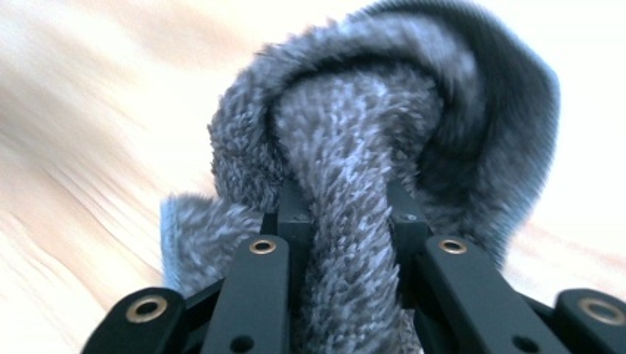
Measure how far the spot at pixel x=50, y=133 and the spot at pixel x=83, y=339 are from each other. [inches] Round it.
=> Somewhere around 5 inches.
distance camera the spot at pixel x=572, y=295
[inches] Round it.
=> Roughly 2 inches from the viewpoint.
please estimate depth for the spot at pixel x=245, y=221
[inches] Round it.
=> Close to 4 inches.
quick q: the spot at pixel x=502, y=182 farther from cam than the spot at pixel x=50, y=133? Write 1 for yes and 0 for no.
=> 0
The spot at pixel x=83, y=339 vs the spot at pixel x=324, y=316: how much deeper into the scene is the first? [inches] Round it.
=> That's about 2 inches.
